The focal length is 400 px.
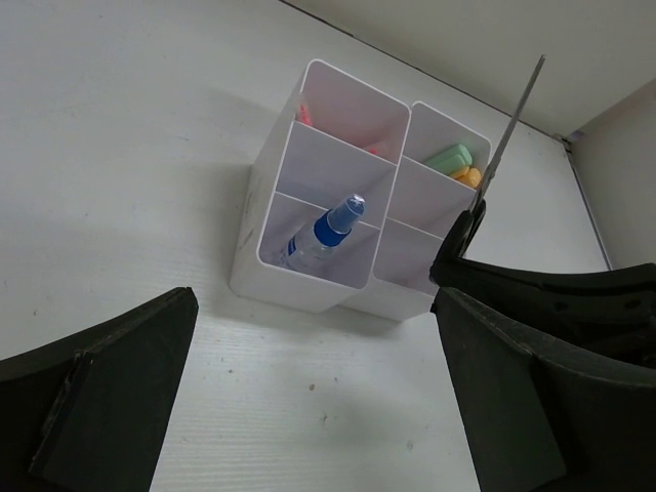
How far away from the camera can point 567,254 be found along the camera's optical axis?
24.78 inches

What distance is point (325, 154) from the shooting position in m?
0.317

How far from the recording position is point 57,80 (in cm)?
33.2

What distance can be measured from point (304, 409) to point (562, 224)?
554 millimetres

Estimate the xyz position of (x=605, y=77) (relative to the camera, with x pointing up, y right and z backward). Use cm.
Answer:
(29.9, 47.0, -68.0)

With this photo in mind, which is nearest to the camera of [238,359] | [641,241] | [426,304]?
[238,359]

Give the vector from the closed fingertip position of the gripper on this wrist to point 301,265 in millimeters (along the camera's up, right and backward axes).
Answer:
(5, -17, -159)

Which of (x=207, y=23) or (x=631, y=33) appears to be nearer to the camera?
(x=207, y=23)

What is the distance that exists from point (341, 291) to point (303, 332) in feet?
0.209

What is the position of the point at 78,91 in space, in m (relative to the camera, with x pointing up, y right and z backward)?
(0.136, -0.215, -0.337)

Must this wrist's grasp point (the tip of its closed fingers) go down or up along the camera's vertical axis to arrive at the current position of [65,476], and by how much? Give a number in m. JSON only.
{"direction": "down", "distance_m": 0.028}

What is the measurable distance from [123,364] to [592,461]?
100 mm

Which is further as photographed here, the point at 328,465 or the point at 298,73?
the point at 298,73

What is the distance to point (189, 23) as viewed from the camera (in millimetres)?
431

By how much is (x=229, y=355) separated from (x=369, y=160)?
0.189m

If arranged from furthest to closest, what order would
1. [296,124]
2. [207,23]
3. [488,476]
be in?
[207,23], [296,124], [488,476]

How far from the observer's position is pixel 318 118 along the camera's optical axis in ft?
1.109

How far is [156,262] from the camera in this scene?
31.3cm

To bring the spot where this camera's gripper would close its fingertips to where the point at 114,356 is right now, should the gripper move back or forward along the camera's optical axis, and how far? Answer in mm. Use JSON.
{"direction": "back", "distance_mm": 55}

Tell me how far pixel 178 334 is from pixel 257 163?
0.261 meters

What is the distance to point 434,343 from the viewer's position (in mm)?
420

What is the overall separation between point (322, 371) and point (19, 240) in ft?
0.807

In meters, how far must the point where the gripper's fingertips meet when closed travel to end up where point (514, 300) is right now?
0.143

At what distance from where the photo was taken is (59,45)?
34.6cm

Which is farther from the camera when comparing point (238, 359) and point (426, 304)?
point (426, 304)

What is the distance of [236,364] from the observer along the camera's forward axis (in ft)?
1.026

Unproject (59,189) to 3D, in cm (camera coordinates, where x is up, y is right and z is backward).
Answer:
(4.7, -20.5, -30.0)
